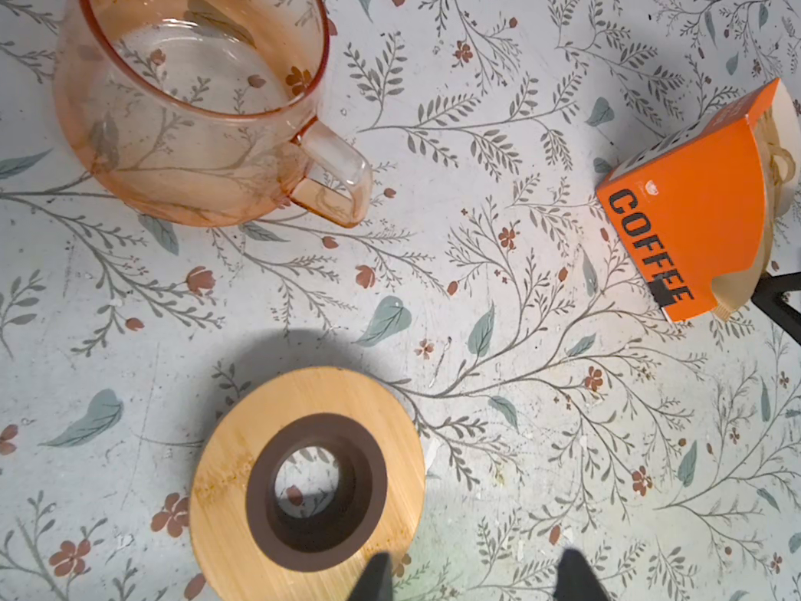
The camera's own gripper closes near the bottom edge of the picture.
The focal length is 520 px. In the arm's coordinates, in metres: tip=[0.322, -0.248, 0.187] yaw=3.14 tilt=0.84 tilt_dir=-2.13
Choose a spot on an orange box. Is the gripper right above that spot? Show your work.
Orange box: at (695, 198)
Where the gripper would land: (277, 480)
Error right in the picture ≈ 0.221 m
Error up in the picture ≈ 0.145 m
Picture right, in the arm's axes = (cos(yaw), sin(yaw)) = (cos(3.14), sin(3.14)) = (-1.000, 0.002)
Picture up, in the arm's axes = (-sin(yaw), cos(yaw)) = (-0.002, -1.000)
Move = error right · picture right + error up · picture up = 0.221 · (-1.000, 0.002) + 0.145 · (-0.002, -1.000) = (-0.221, -0.145) m
Goal = tip + move = (0.322, -0.248) + (-0.221, -0.145) = (0.101, -0.393) m
Distance to move = √((-0.221)² + (-0.145)²) = 0.264 m
Lined up (within 0.02 m)? 0.264 ≥ 0.02, so no
